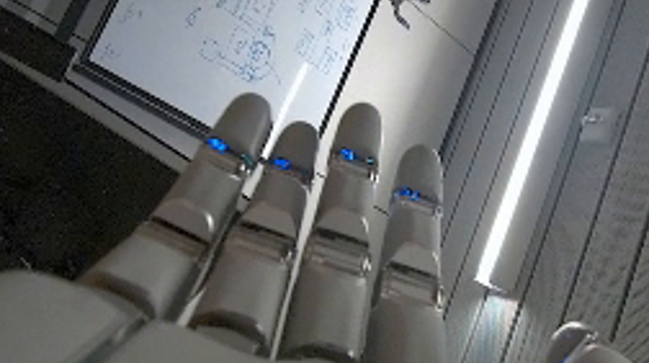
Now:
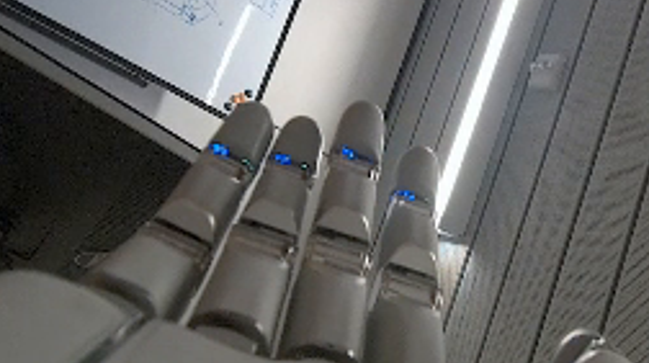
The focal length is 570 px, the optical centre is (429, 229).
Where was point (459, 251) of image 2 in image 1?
[508, 307]
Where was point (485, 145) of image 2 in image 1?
[536, 198]
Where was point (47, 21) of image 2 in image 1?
[119, 81]
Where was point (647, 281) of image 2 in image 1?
out of view
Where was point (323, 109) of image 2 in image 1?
hidden
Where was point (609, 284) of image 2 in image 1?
out of view
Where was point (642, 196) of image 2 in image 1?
out of view
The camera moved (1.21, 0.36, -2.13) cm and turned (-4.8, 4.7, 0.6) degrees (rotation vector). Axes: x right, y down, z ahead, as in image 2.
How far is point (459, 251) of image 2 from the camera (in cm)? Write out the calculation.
In image 1: (508, 307)
Lens distortion: small
Without the rotation = (508, 307) rotated by (4.8, -4.7, -0.6) degrees = (461, 258)
Parallax in y = 258 - 251 = 7 px, too small to triangulate
Estimated depth ≈ 205.4 cm
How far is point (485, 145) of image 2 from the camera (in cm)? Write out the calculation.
In image 1: (536, 198)
Lens distortion: small
Without the rotation = (536, 198) rotated by (4.8, -4.7, -0.6) degrees = (488, 150)
Parallax in y = 150 - 145 = 5 px, too small to triangulate
Estimated depth ≈ 208.2 cm
